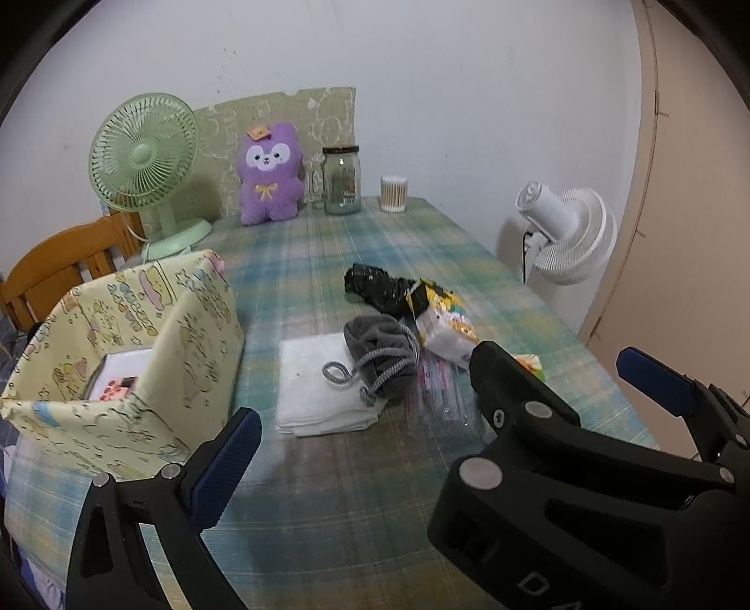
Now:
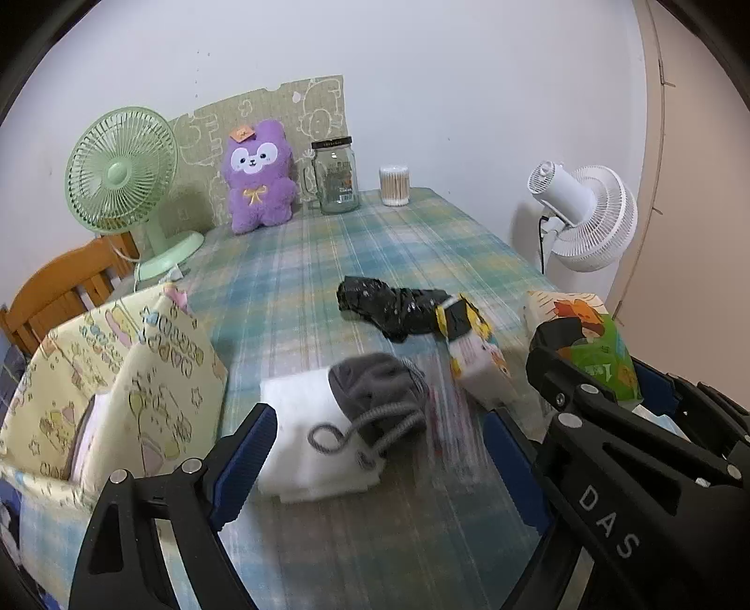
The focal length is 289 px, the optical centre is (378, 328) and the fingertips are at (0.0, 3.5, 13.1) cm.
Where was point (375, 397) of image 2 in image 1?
[380, 342]
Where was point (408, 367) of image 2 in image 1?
[405, 331]
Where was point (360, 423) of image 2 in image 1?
[366, 360]
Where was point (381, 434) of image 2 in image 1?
[381, 373]
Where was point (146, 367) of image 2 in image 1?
[194, 310]
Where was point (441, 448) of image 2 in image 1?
[428, 397]
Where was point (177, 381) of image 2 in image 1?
[213, 330]
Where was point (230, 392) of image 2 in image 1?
[246, 353]
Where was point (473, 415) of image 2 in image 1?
[453, 373]
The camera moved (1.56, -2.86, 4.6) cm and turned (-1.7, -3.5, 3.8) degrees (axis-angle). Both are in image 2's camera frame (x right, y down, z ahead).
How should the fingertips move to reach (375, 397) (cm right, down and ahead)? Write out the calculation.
Match in image 1: (380, 342)
Lens distortion: small
Without the rotation = (380, 342) rotated by (1.7, 3.5, -3.8) degrees = (398, 333)
Shift in y = 333 - 397 = -64 px
Pixels from centre = 333 - 328 = 5 px
Depth = (focal length * move down - pixels from centre * move ahead) / shift = (289 * (-2.86) - 5 * 4.6) / (-64) = (-826.54 - 23) / (-64) = -849.54 / (-64) = 13.3 cm
Right of the camera = (x - centre x) * depth / focal length = (375 - 378) * 13.3 / 289 = -0.1 cm
Down from the camera = (y - centre y) * depth / focal length = (397 - 328) * 13.3 / 289 = 3.2 cm
Offset = (right, down, depth) - fingertips = (-0.1, 3.2, 13.3) - (0.0, 3.5, 13.1) = (-0.1, -0.3, 0.2) cm
Between the fingers? yes
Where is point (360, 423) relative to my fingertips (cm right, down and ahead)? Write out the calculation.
Match in image 1: (366, 360)
Lens distortion: small
Without the rotation = (366, 360) rotated by (1.7, 3.5, -3.8) degrees = (386, 351)
Shift in y = 351 - 423 = -72 px
Pixels from centre = 351 - 328 = 23 px
Depth = (focal length * move down - pixels from centre * move ahead) / shift = (289 * (-2.86) - 23 * 4.6) / (-72) = (-826.54 - 105.8) / (-72) = -932.34 / (-72) = 12.9 cm
Right of the camera: about -0.8 cm
Down from the camera: about 4.5 cm
Offset = (right, down, depth) - fingertips = (-0.8, 4.5, 12.9) - (0.0, 3.5, 13.1) = (-0.8, 1.0, -0.2) cm
Between the fingers? yes
